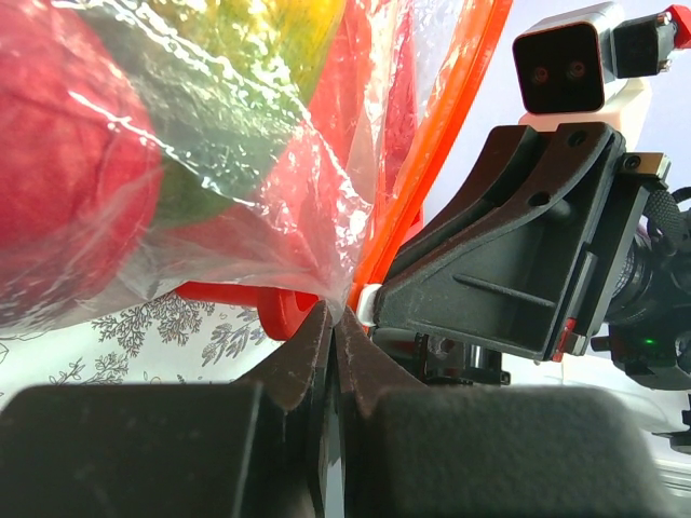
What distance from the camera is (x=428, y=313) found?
0.157m

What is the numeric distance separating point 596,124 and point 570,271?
0.060m

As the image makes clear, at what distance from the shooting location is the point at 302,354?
0.312ft

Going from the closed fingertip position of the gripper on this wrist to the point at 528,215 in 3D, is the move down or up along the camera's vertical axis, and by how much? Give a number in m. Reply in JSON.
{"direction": "up", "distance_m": 0.036}

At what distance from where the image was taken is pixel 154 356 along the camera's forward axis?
21.1 centimetres

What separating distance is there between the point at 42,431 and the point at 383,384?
0.057m

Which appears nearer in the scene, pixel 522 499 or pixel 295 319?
pixel 522 499

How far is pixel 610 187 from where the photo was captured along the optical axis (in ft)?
0.585

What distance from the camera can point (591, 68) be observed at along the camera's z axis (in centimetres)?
18.8

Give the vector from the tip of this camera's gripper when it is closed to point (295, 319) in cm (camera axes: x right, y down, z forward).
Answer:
(-1.7, 0.7, 3.6)

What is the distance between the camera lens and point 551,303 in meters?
0.169

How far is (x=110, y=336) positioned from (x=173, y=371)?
0.148 feet

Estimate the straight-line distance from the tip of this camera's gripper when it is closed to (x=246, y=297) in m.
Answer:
0.055

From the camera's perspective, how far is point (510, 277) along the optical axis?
17.3 cm

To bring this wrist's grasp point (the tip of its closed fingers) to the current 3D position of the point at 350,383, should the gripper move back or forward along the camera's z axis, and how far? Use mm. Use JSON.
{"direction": "back", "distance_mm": 71}

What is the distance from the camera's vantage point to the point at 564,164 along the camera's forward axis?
0.167 metres

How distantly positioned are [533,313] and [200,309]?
0.173 meters

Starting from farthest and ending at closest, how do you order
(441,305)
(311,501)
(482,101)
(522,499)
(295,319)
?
(482,101) → (295,319) → (441,305) → (311,501) → (522,499)

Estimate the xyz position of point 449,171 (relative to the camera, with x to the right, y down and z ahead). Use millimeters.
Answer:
(188, -154, 707)

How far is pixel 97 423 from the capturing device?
31 millimetres

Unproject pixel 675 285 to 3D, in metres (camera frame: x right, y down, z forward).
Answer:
(0.181, 0.012, 0.223)

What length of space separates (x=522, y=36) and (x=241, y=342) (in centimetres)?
23.5

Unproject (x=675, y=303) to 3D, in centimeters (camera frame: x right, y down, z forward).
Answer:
(19.4, 2.3, 24.0)

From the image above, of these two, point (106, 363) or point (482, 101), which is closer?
point (106, 363)

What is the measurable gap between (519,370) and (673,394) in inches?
5.70

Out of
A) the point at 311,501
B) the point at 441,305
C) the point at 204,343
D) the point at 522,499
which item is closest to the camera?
the point at 522,499

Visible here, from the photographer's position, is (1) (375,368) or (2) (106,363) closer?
(1) (375,368)
